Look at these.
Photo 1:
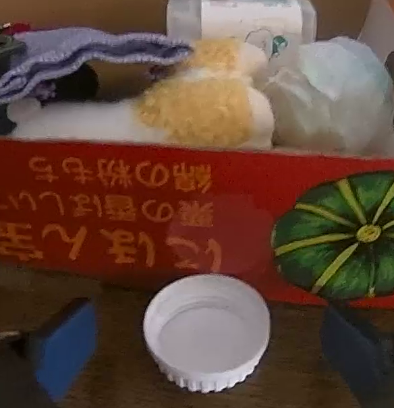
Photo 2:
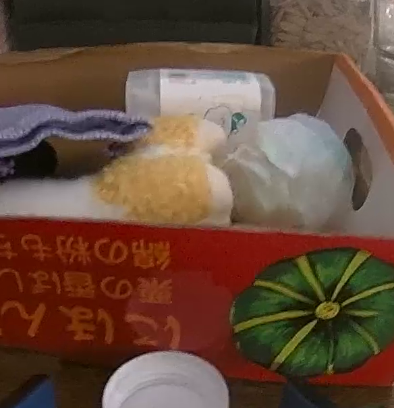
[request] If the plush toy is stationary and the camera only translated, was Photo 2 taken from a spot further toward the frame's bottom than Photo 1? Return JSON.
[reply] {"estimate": "no"}
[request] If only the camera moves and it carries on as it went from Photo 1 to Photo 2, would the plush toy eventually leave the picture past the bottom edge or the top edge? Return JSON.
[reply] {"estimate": "the bottom edge"}
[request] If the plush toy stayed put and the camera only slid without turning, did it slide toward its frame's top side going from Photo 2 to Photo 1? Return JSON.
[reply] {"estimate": "no"}
